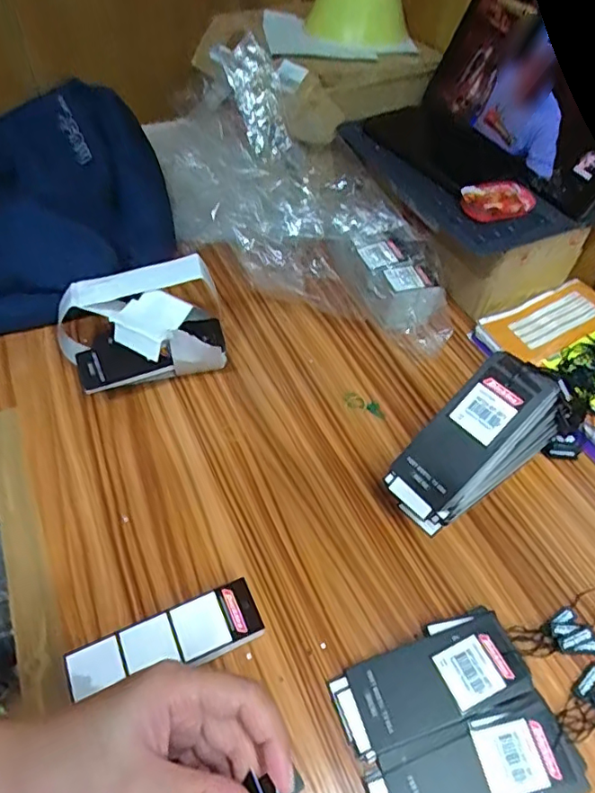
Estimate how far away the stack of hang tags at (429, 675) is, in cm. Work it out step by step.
Endpoints: (340, 720), (512, 643)
Physical span ≈ 12.1 cm
Span in pixels = √((512 − 340)² + (720 − 643)²) = 188 px
Focal length ≈ 550 px
Distance from the camera = focal length × physical span / span in pixels = 550 × 12.1 / 188 = 35.4 cm
